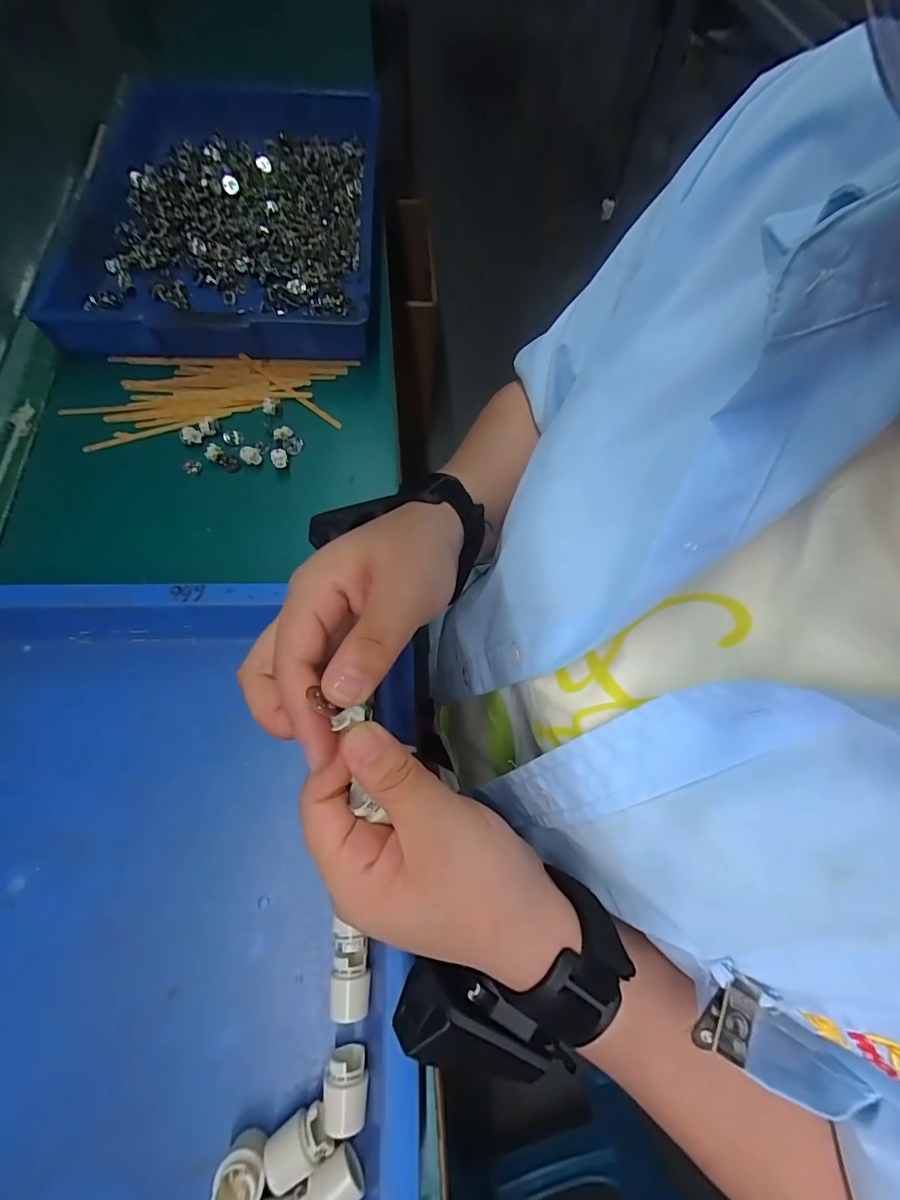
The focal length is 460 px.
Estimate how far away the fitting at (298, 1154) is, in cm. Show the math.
Opposite edges: (320, 1101), (275, 1196)
Real size ~ 5.0 cm
Size in pixels = sqrt((320 - 275)**2 + (1196 - 1101)**2) = 105 px
Depth = focal length * real size / size in pixels = 460 * 5.0 / 105 = 21.9 cm
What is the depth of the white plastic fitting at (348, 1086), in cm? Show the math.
Opposite edges: (347, 1043), (343, 1140)
Real size ~ 4.7 cm
Size in pixels = sqrt((347 - 343)**2 + (1140 - 1043)**2) = 97 px
Depth = focal length * real size / size in pixels = 460 * 4.7 / 97 = 22.3 cm
